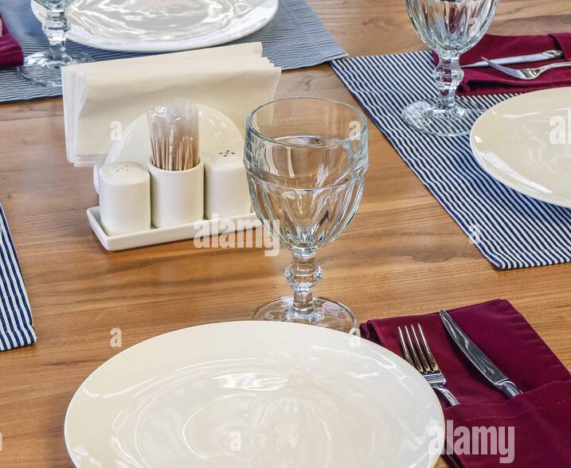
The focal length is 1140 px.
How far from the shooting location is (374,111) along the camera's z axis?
4.04ft

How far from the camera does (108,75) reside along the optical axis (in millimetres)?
1011

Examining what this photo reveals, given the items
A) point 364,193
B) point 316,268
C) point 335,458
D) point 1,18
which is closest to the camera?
point 335,458

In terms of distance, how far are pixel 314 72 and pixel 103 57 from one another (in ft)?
0.81

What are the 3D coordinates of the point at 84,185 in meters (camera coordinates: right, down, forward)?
(-0.19, -0.05, 1.08)

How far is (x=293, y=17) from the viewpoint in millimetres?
1449

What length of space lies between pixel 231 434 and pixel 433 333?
0.64ft

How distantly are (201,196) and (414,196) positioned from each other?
21cm

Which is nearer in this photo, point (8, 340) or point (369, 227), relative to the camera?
point (8, 340)

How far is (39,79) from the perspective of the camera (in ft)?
4.17

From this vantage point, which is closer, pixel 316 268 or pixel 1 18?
pixel 316 268

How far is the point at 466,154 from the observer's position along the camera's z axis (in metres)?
1.16

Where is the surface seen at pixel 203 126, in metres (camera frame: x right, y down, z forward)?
(-0.07, -0.10, 1.02)

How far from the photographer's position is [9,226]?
102 cm

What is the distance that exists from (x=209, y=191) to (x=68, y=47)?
43 centimetres

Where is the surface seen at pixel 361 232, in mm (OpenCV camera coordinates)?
(67, -1, 1025)

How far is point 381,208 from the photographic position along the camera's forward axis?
1062 mm

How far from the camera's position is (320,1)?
1.50 metres

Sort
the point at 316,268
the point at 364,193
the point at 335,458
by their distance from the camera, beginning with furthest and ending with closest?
the point at 364,193
the point at 316,268
the point at 335,458

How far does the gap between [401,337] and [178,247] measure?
0.24m

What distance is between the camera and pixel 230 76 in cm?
103

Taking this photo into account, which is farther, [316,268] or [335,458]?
[316,268]

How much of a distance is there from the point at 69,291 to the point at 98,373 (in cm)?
16
